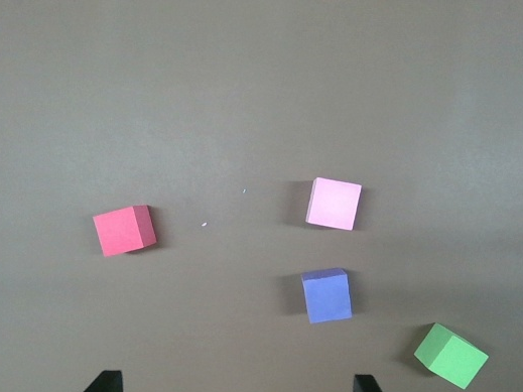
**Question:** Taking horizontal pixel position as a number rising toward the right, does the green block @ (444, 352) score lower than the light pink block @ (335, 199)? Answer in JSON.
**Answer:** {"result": "no"}

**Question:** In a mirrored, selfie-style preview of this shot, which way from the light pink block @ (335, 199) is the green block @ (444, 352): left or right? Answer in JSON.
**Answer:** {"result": "left"}

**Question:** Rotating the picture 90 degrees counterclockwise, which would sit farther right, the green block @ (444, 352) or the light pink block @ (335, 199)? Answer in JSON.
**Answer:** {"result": "the green block"}

